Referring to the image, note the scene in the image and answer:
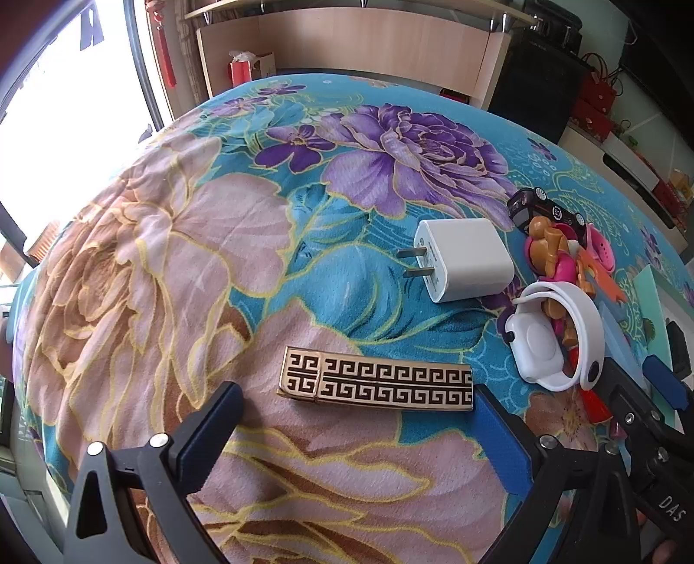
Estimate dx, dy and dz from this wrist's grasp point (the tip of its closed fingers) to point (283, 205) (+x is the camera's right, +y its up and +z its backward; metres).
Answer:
(-0.043, 0.099, -0.027)

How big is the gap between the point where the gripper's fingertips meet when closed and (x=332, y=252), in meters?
0.066

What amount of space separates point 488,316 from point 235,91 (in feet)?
1.453

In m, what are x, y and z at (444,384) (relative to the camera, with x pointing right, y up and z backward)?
(0.039, -0.033, -0.105)

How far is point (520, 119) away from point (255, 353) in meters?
1.336

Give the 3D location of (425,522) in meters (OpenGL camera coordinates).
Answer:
(0.031, -0.092, -0.083)

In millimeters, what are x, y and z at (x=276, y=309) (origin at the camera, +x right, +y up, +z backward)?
(-36, -2, -124)

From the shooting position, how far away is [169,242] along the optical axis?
0.138 meters

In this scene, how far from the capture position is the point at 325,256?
0.140 metres

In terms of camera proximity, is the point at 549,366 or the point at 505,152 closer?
the point at 549,366

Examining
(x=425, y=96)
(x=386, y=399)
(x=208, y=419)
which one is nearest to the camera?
(x=208, y=419)

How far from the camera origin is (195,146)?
0.589 ft

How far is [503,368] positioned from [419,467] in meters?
0.064

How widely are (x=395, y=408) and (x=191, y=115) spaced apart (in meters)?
0.385

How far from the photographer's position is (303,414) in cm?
10.3

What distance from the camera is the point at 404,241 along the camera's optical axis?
150 millimetres

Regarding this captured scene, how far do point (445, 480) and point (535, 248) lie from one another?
0.141m

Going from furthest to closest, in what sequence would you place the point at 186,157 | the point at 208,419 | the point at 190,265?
1. the point at 186,157
2. the point at 190,265
3. the point at 208,419

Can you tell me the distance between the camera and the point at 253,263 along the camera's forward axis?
13.5cm

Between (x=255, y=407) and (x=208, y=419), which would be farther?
(x=255, y=407)

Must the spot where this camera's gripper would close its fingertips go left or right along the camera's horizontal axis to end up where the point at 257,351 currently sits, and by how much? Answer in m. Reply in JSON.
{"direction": "left", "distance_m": 0.042}

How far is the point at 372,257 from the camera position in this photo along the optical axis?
0.466ft

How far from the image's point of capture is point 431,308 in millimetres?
130

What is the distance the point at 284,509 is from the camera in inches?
3.29

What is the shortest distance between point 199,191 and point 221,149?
5.2 cm

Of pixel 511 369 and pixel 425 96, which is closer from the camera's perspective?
pixel 511 369

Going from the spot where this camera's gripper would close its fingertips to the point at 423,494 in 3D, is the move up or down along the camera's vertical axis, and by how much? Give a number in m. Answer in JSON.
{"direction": "down", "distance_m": 0.044}
